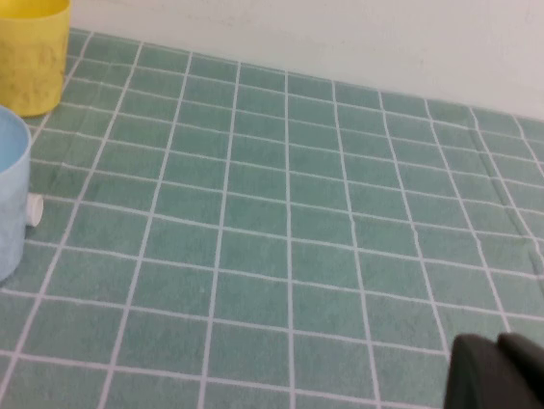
Give me the range from the camera to the spot at (403, 266).
42.5 centimeters.

How much distance lies between the yellow cup at (16, 44) and the spot at (269, 221), point to point?
21.9 centimeters.

Straight-line distance, the spot at (536, 275) to the spot at (222, 87)?
32.1 centimeters.

What's the camera depth reading for the spot at (269, 221)?
43.0 centimeters.

Work out how far the yellow cup at (16, 44) is from the camera's viewpoint.
41.3 centimeters.

The spot at (1, 225) or the spot at (536, 192): which one is nearer the camera?
The spot at (1, 225).

How far into the scene is the spot at (222, 87), counting from the camera?
56.6 centimeters.

Give me the depth of the spot at (179, 238).
39.5 centimeters.

